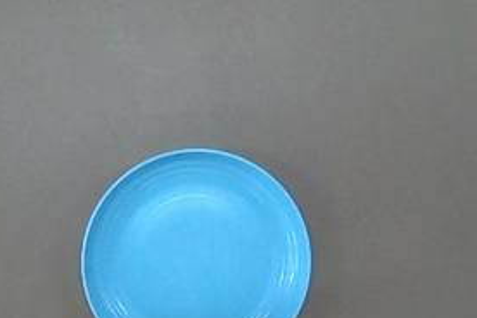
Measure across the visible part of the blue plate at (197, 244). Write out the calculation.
Actual span ≈ 19.6 cm
Edge pixels: (82, 262), (310, 262)
Span in pixels = 310 − 82 = 228 px
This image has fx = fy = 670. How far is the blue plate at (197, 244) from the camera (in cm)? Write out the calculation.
Depth = focal length × actual span / span in pixels = 670 × 19.6 / 228 = 57.6 cm
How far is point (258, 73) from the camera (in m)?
0.588
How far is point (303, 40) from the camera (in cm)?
58.7
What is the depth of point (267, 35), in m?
0.586
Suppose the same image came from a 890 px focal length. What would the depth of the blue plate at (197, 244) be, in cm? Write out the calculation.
Depth = focal length × actual span / span in pixels = 890 × 19.6 / 228 = 76.5 cm
